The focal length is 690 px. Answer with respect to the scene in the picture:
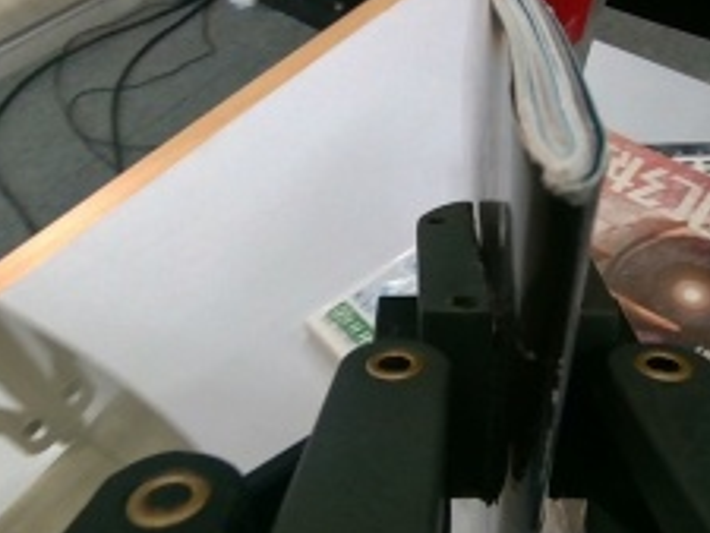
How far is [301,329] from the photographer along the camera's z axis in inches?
17.11

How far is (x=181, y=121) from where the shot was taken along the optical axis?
5.271ft

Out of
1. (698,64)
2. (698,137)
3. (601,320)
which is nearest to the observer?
(601,320)

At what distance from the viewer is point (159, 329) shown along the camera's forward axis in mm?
445

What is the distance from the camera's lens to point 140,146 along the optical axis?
5.116 feet

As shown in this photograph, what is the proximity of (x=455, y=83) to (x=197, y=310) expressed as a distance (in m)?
0.288

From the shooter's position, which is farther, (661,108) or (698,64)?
(698,64)

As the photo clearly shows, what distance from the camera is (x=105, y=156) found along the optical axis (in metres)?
1.553

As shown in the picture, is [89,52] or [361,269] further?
[89,52]

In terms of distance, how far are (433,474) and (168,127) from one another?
1624mm

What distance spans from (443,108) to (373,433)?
0.515 m

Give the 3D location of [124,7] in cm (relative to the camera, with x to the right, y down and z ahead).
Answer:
(-60.6, -69.1, 191.8)

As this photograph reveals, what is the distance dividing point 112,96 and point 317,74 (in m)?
1.231

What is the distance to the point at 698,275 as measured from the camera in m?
0.392

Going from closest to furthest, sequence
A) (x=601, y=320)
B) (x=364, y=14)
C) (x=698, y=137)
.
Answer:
(x=601, y=320)
(x=698, y=137)
(x=364, y=14)

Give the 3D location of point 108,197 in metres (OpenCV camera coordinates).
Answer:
(-0.179, -0.051, 0.531)

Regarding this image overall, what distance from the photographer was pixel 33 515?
1.229ft

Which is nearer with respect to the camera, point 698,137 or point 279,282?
point 279,282

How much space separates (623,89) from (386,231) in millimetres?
250

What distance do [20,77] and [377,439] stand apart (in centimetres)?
192.2

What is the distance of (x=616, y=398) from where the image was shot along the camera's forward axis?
0.070 m

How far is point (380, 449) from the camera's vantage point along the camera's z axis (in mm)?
63

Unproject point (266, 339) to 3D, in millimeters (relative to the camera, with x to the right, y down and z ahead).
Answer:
(-53, 45, 433)
